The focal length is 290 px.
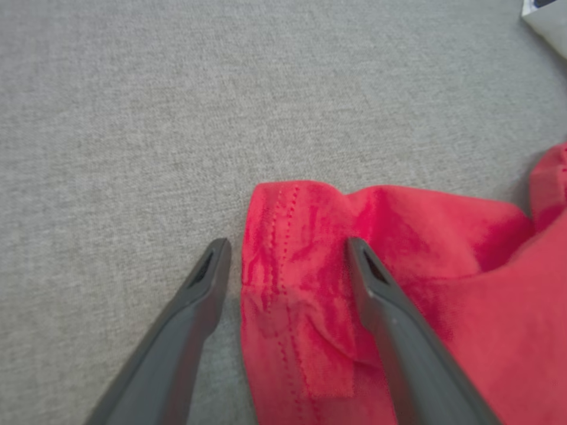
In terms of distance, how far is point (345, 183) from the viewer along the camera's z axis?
11.4 centimetres

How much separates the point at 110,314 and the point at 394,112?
0.136 metres

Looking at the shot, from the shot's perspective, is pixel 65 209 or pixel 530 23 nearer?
pixel 65 209

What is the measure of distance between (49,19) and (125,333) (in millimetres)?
147

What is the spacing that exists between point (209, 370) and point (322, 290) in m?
0.040

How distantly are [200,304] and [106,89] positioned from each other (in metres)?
0.099

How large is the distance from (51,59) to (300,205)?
0.123 metres

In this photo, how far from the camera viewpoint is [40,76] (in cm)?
11.6

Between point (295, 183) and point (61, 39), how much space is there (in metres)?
0.125

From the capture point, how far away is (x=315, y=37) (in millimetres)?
146

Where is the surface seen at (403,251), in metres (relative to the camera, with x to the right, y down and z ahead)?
(0.040, 0.013, 0.097)

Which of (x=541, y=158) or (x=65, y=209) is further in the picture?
(x=541, y=158)

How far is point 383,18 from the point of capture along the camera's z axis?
163 millimetres

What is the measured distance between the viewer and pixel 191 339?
2.76 inches

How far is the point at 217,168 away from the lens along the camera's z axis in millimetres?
109

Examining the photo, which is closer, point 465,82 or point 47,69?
point 47,69

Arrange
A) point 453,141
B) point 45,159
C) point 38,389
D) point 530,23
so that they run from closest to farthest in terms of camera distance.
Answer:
point 38,389
point 45,159
point 453,141
point 530,23

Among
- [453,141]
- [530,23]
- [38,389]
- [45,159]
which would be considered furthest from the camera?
[530,23]

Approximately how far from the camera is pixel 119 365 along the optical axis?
3.27 inches

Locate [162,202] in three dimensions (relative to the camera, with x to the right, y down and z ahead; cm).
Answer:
(-4.2, -0.3, 10.2)

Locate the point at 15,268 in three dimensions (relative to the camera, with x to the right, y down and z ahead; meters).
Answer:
(-0.081, 0.017, 0.088)

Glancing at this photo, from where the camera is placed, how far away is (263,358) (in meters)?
0.085

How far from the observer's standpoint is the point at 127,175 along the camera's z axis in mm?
104
